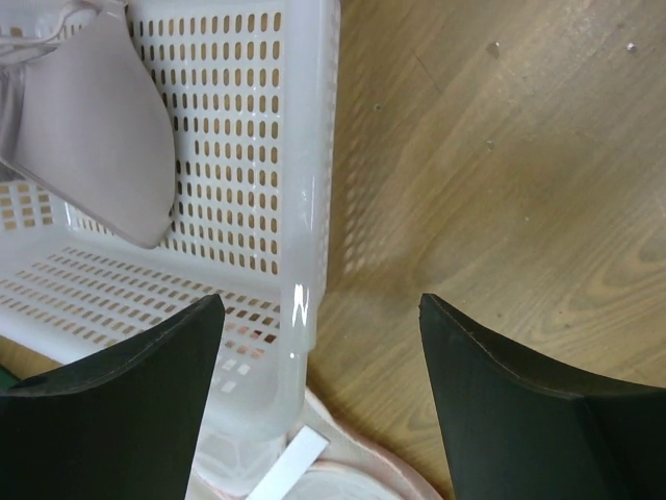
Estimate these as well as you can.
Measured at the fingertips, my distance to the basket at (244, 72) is 19 cm.
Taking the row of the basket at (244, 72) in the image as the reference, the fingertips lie below it.
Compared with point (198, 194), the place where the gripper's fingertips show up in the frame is lower.
